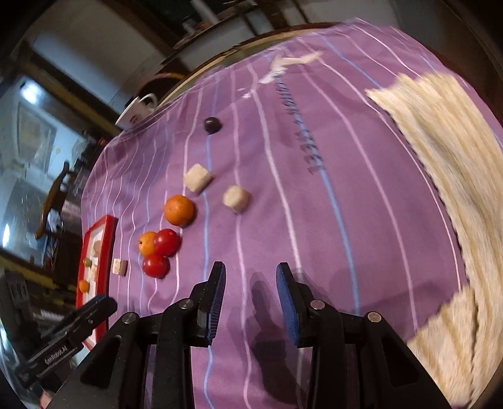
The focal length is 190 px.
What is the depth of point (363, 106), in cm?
15.8
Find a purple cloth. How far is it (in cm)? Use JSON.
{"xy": [346, 205], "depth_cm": 13.9}
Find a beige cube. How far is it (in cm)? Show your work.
Pixel: (236, 198)
Opposite edges: (225, 191), (246, 206)
Span in pixels = √((246 − 225)² + (206 − 191)²) = 26 px
Physical span ≈ 2.5 cm
Depth = focal length × physical span / span in pixels = 190 × 2.5 / 26 = 18.3 cm
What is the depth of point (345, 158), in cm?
15.1
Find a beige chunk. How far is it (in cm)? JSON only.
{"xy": [198, 178], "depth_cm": 21.4}
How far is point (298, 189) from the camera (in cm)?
16.3
